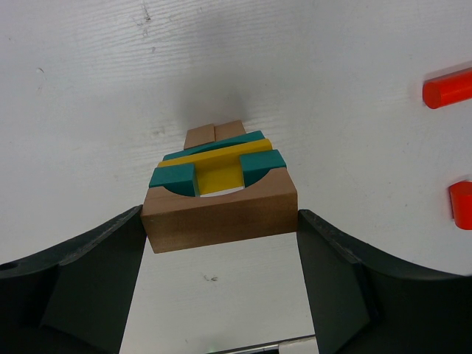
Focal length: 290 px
If the robot picked up the red cylinder at (461, 191), would it need to carry it left or right to reach the tan wooden block at (262, 209)?
Answer:
left
When the tan wooden block at (262, 209) is moved over to the red cylinder at (461, 191), does it end up farther from the camera or closer to it?
Answer:
farther
